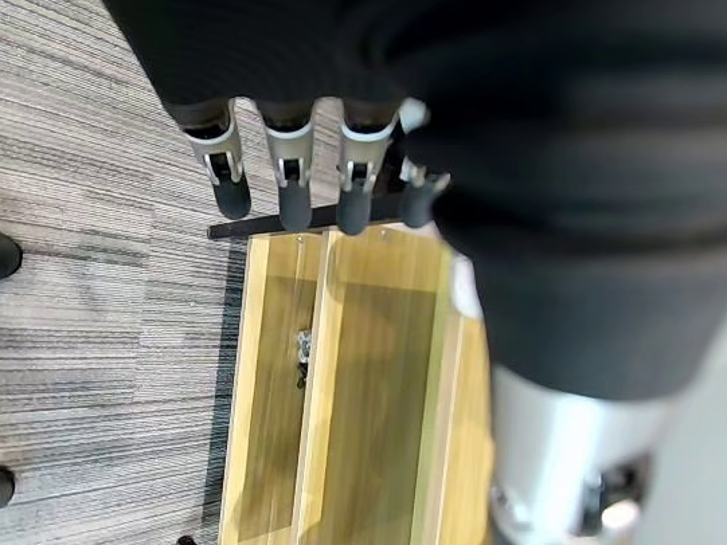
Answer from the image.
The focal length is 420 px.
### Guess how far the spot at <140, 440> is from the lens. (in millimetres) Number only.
638

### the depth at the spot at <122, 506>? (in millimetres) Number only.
623

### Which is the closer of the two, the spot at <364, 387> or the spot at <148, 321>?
spot at <364, 387>

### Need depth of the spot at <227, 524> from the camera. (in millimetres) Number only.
634

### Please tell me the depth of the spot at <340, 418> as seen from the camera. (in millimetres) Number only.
527

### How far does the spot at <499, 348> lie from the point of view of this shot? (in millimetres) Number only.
64

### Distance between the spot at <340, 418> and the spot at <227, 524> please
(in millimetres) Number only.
293

